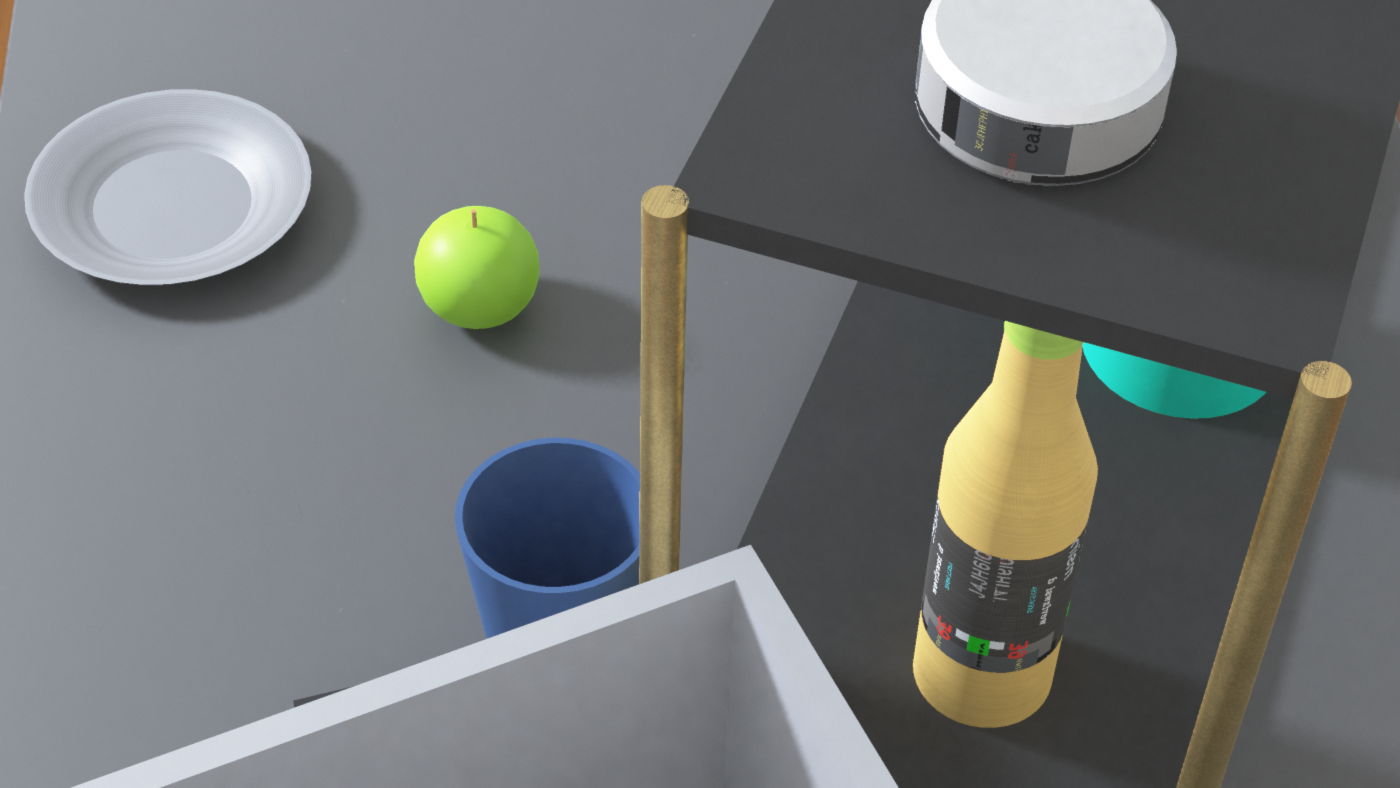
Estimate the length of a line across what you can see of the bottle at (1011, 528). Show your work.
Real size ≈ 5.8 cm
Edge pixels: (935, 512), (1082, 543)
Apparent size = √((1082 - 935)² + (543 - 512)²) = 150 px
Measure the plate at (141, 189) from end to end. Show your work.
Real size ≈ 14.2 cm
Edge pixels: (25, 205), (310, 168)
Apparent size = √((310 - 25)² + (205 - 168)²) = 287 px
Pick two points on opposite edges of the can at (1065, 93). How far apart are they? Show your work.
Real size ≈ 8.4 cm
Edge pixels: (915, 93), (1168, 93)
Apparent size = 1168 - 915 = 253 px
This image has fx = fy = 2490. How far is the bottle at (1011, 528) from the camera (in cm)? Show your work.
Depth = focal length · real size / apparent size = 2490 · 5.8 / 150 = 96.3 cm
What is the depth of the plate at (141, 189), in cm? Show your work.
Depth = focal length · real size / apparent size = 2490 · 14.2 / 287 = 123.2 cm
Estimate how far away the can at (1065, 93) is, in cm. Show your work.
Depth = focal length · real size / apparent size = 2490 · 8.4 / 253 = 82.7 cm
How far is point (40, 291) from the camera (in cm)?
122.6
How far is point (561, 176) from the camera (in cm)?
128.9
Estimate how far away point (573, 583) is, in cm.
108.7
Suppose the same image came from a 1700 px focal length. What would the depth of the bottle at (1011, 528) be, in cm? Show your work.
Depth = focal length · real size / apparent size = 1700 · 5.8 / 150 = 65.7 cm
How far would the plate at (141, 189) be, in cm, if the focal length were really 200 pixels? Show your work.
Depth = focal length · real size / apparent size = 200 · 14.2 / 287 = 9.9 cm
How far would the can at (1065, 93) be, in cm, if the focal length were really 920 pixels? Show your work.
Depth = focal length · real size / apparent size = 920 · 8.4 / 253 = 30.5 cm
